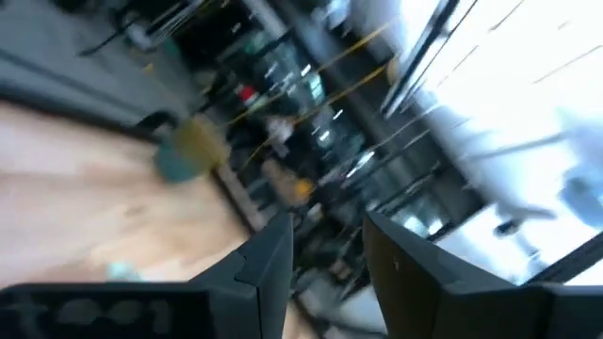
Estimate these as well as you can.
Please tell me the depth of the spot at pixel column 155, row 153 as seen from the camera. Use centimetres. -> 54 centimetres
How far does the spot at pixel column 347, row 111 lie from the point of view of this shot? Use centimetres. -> 390 centimetres
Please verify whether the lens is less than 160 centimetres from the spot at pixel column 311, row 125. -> no
